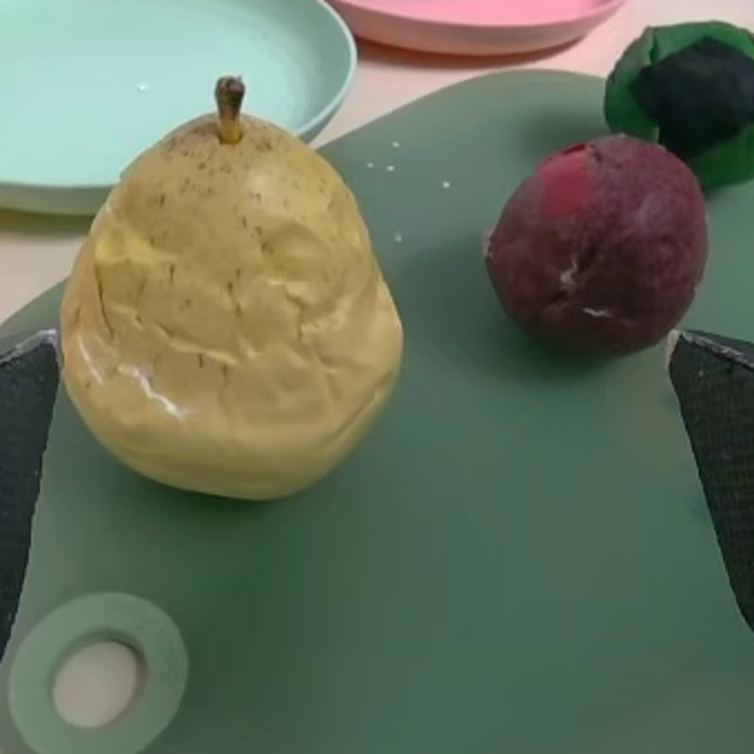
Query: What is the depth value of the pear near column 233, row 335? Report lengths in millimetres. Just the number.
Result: 163
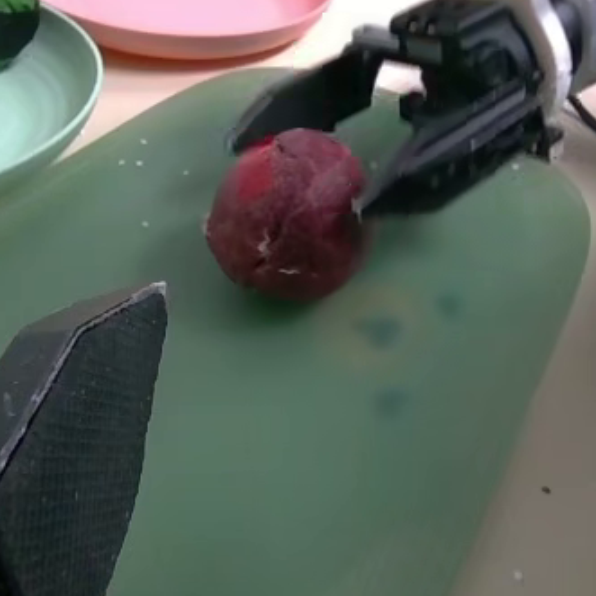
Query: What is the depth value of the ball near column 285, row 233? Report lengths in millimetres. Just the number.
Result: 223
